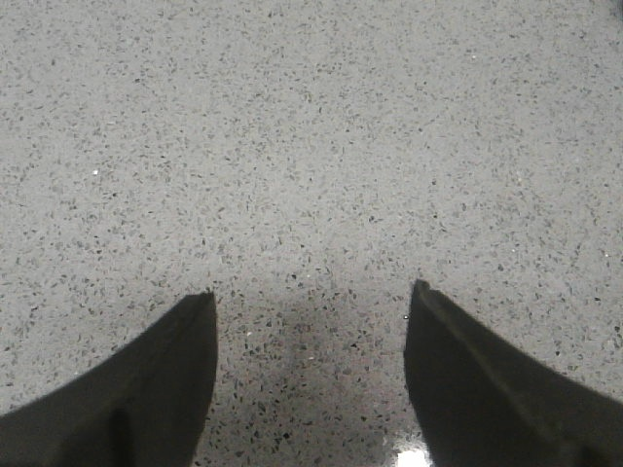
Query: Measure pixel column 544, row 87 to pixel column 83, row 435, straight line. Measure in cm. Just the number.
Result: 29.7
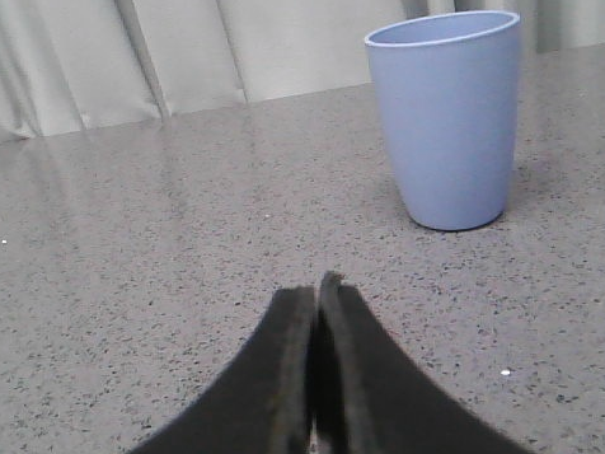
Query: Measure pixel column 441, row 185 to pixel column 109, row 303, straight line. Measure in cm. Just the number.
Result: 18.2
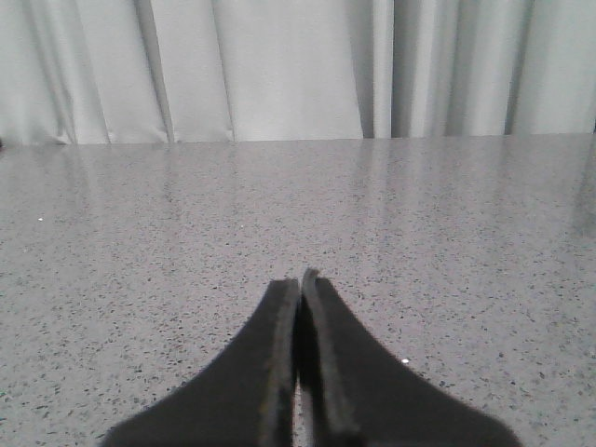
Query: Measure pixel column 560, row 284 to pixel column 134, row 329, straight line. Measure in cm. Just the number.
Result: 26.8
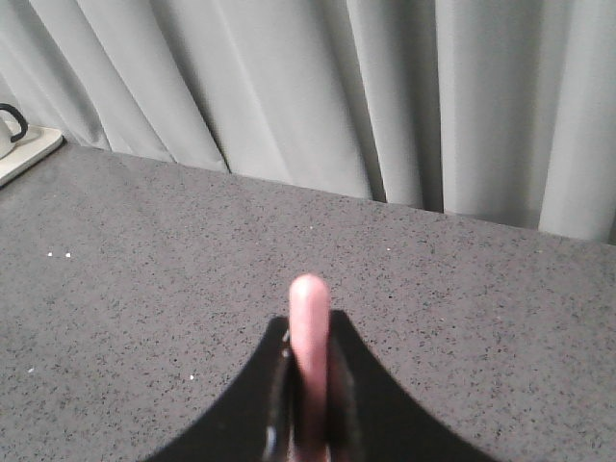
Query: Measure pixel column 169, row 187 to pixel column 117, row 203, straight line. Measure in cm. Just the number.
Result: 6.7
